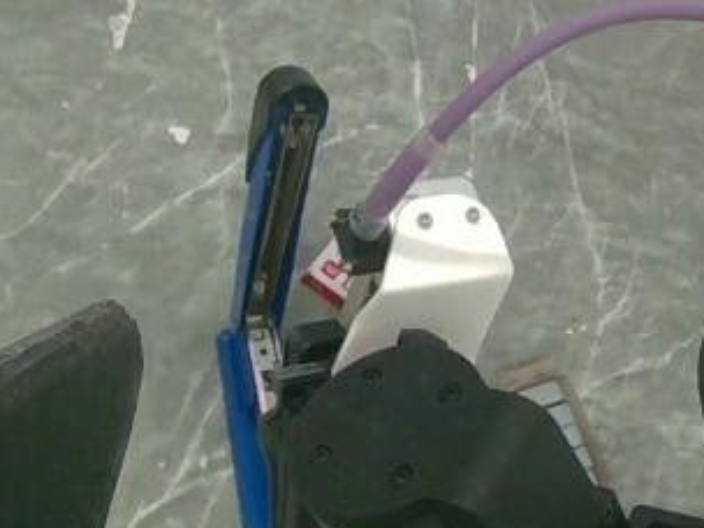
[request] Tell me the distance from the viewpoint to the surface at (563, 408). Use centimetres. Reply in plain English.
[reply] The camera is separated from the surface at (563, 408) by 57.7 centimetres.
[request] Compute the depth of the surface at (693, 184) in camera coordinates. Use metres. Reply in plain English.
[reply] The camera is separated from the surface at (693, 184) by 0.690 metres.
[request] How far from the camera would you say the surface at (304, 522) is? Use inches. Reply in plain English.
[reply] The surface at (304, 522) appears at a camera distance of 14.9 inches.
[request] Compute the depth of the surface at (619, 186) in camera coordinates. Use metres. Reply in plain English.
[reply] From the viewpoint of this photo, the surface at (619, 186) is 0.668 metres away.
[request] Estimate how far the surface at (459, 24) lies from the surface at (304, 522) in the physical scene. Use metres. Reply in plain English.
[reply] As the crow flies, the surface at (304, 522) to the surface at (459, 24) is 0.417 metres.
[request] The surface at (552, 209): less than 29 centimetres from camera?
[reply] No.
